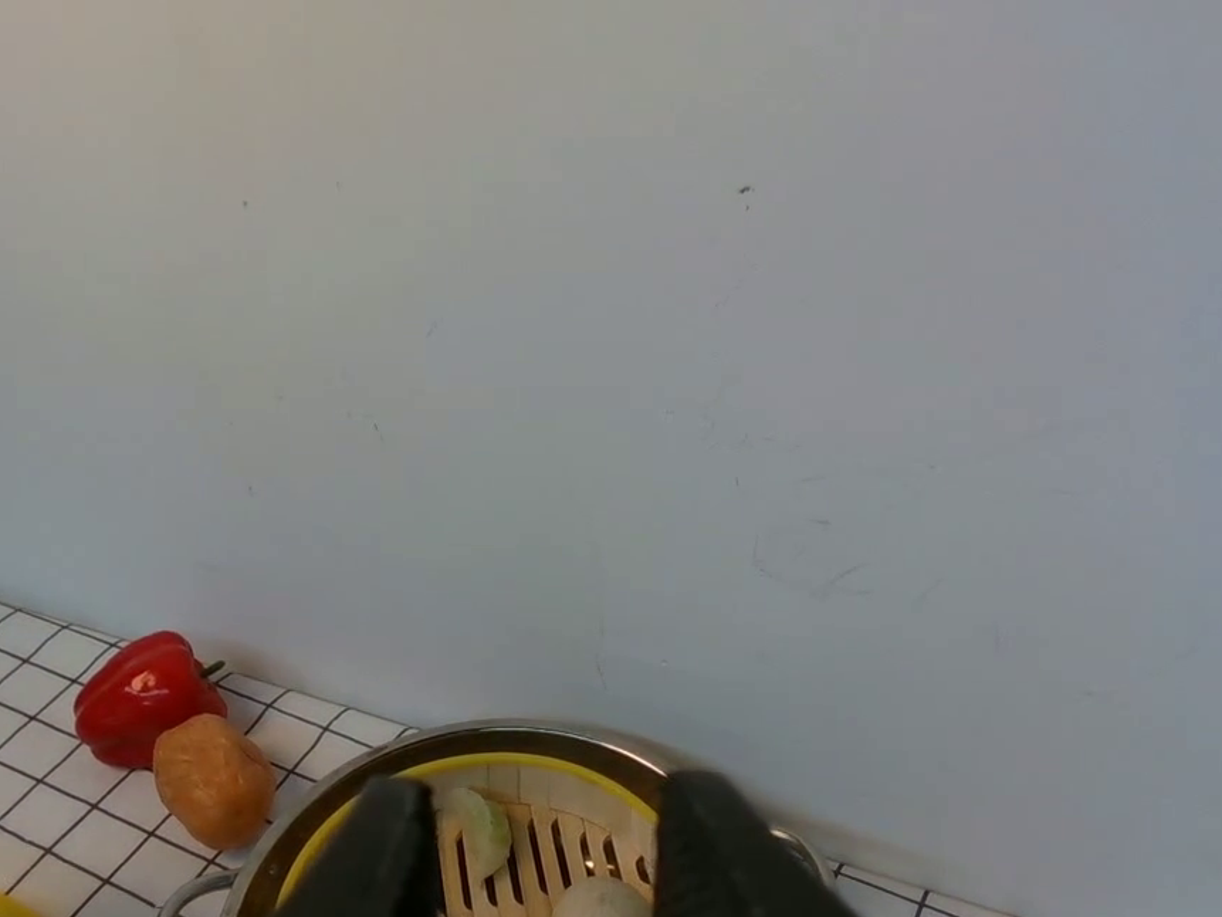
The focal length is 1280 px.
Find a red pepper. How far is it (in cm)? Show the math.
Position in the image: (152, 690)
Endpoints: (84, 742), (199, 664)
Span in pixels = √((199 - 84)² + (742 - 664)²) = 139 px
Real span ≈ 8.6 cm
Distance = focal length · real span / span in pixels = 1280 · 8.6 / 139 = 79.2 cm
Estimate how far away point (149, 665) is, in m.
0.823
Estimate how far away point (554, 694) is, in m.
0.783
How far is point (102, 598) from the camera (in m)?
0.945
